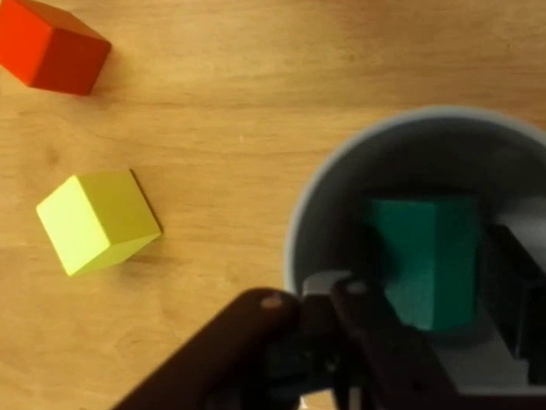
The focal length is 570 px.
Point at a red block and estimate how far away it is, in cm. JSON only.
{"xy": [47, 44], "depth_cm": 23.2}
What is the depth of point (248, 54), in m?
0.233
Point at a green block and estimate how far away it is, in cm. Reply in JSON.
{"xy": [422, 258], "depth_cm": 15.6}
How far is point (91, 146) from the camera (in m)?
0.267
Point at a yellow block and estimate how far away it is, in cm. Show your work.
Position in the image: (100, 223)
Edge pixels: (50, 241), (144, 196)
Size in pixels = sqrt((144 - 50)^2 + (241 - 196)^2) = 104 px
Real size: about 4.2 cm
Distance from the camera = focal length * real size / size in pixels = 570 * 4.2 / 104 = 23.0 cm
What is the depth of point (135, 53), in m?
0.255
